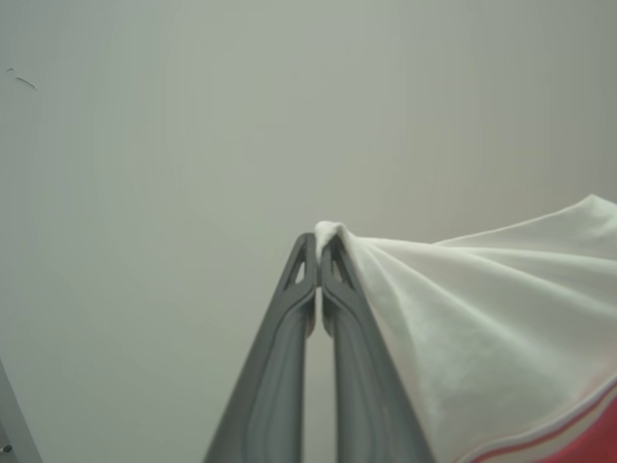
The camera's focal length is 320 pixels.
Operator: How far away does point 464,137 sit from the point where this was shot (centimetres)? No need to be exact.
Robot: The depth is 38 cm.
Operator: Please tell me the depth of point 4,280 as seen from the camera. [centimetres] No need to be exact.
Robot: About 32 cm from the camera.
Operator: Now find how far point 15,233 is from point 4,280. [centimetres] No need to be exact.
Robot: They're about 5 cm apart.
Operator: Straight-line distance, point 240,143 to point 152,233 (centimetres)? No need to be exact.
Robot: They're about 14 cm apart.
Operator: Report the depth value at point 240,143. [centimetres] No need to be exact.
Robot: Close to 35 cm.
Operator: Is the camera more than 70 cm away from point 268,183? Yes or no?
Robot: No
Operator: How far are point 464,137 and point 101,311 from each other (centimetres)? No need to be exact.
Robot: approx 47 cm
